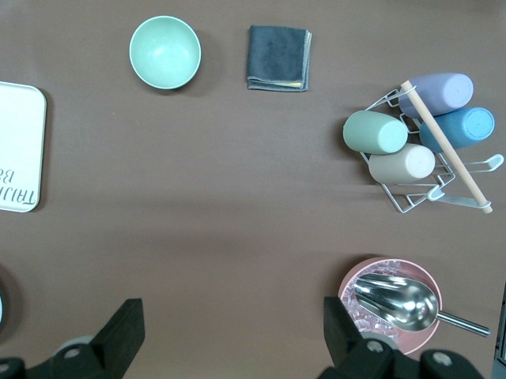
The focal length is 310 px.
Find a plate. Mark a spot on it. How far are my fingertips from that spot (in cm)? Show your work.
Where the fingertips would meet: pixel (234, 302), depth ≈ 16.4 cm
Plate: pixel (21, 102), depth ≈ 63.1 cm
Ahead = object depth − fingertip depth = 63.1 − 16.4 = 46.7 cm
Right of the fingertips ≈ -47.5 cm
Down from the fingertips ≈ -24.4 cm
Straight-line distance = √(ahead² + right² + down²) = √(46.7² + (-47.5)² + (-24.4)²) = 70.9 cm
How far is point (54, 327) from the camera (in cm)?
68.0
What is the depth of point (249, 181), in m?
0.649
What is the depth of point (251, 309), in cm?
67.5
